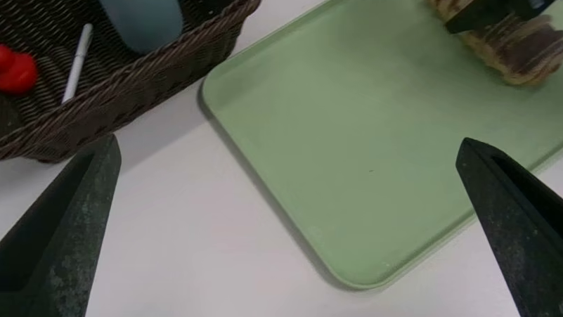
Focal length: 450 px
**Identify the one closer to the camera: point (311,253) or point (282,50).**
point (311,253)

**Identify the one closer to the camera: point (123,32) or point (325,258).**
point (325,258)

**What's the depth to point (404,161) in meters?**
0.422 m

**If I'm looking through this camera, how far away is point (366,268) in meters?**
0.382 m

**Work out how far point (366,268) is from point (282,50). Report lengths in meters.**
0.243 m

